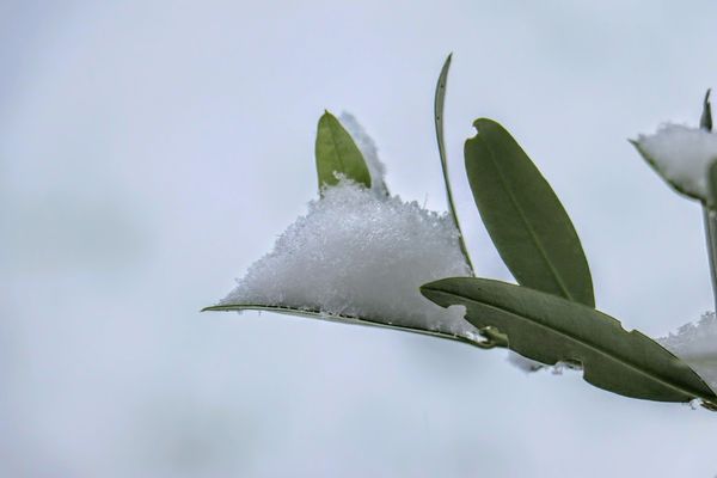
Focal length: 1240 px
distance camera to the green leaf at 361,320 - 18 centimeters
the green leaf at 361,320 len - 5 centimeters
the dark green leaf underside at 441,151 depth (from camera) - 20 centimeters
